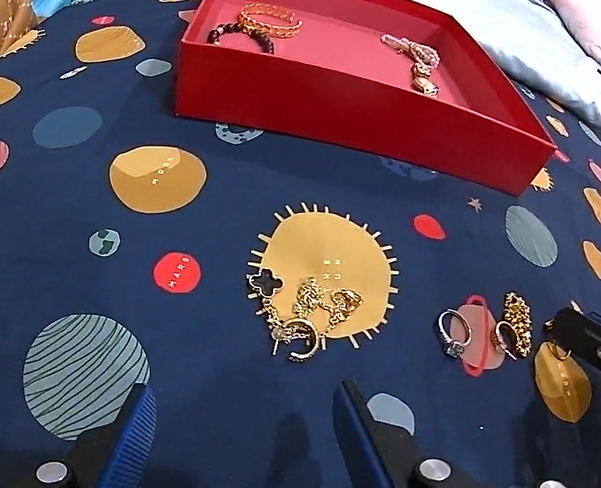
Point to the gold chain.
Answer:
(518, 323)

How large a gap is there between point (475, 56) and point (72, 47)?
0.348m

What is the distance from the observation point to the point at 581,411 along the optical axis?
18.2 cm

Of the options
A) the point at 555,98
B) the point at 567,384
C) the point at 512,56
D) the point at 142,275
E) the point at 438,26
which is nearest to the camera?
the point at 142,275

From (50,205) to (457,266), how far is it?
8.17 inches

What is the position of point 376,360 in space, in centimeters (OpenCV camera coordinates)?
(3.3, 4.8, 16.9)

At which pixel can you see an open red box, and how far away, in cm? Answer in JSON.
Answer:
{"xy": [351, 110], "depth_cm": 22.7}

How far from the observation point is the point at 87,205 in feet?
0.575

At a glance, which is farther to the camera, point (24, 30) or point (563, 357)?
point (24, 30)

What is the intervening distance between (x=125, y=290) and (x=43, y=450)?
0.071 metres

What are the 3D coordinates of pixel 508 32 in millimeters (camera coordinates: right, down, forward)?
(325, -324, 526)

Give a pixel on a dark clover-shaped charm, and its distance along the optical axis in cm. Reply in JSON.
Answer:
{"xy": [266, 282], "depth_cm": 17.6}

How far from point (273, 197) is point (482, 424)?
0.147 meters

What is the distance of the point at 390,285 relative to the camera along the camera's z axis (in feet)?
0.640

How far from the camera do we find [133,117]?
8.74 inches

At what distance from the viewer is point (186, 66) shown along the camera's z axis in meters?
0.203

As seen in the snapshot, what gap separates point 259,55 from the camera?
20.0cm

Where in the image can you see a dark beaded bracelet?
(242,35)

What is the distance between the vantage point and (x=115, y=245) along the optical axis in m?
0.167

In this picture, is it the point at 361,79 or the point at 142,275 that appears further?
the point at 361,79

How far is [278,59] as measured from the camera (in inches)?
7.94

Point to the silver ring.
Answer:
(455,332)

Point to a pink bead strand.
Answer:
(409, 49)
